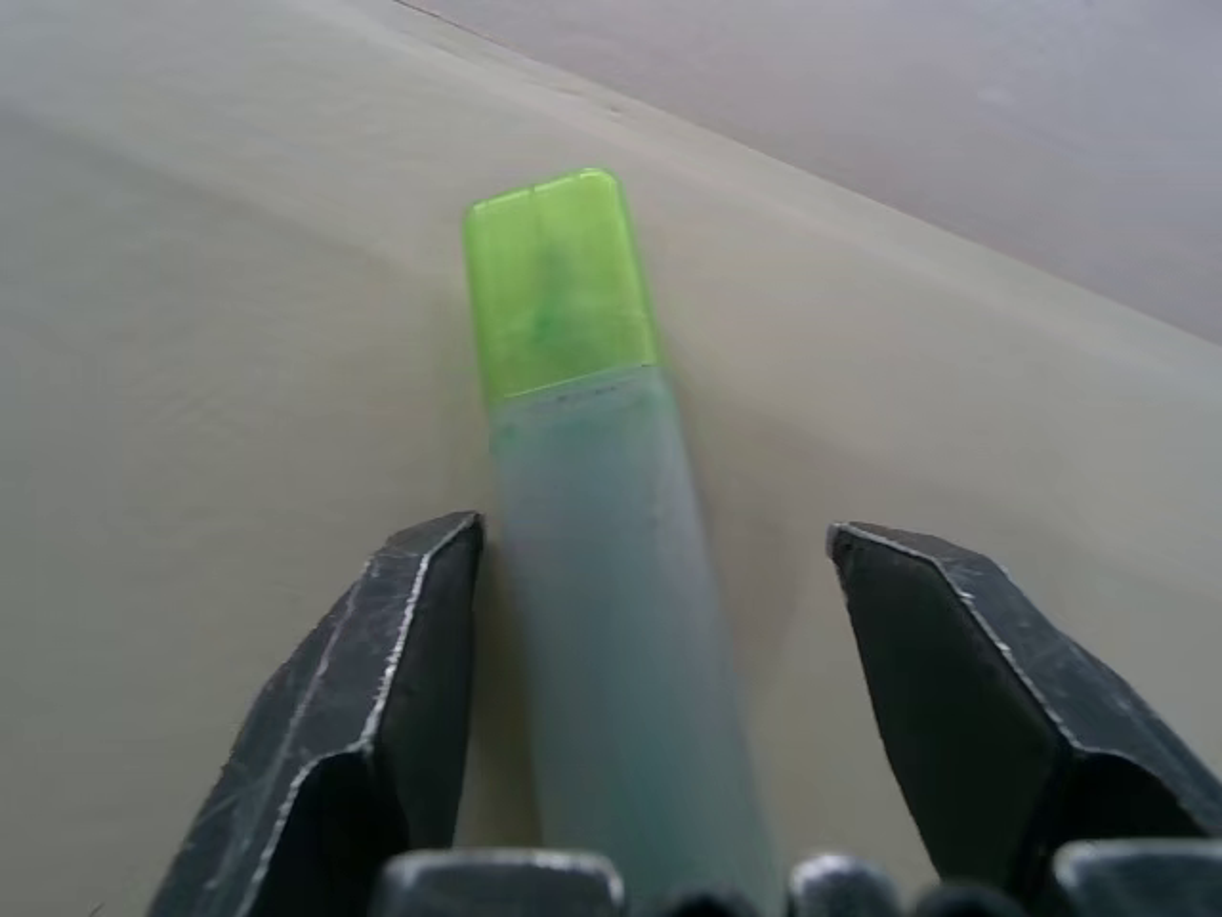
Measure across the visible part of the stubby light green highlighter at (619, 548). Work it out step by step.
Physical size ≈ 2.6 cm
Endpoints: (509, 572), (702, 531)
Size in pixels = √((702 − 509)² + (572 − 531)²) = 197 px
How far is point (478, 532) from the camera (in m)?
0.10
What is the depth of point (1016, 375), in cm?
13.3
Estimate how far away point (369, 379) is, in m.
0.11
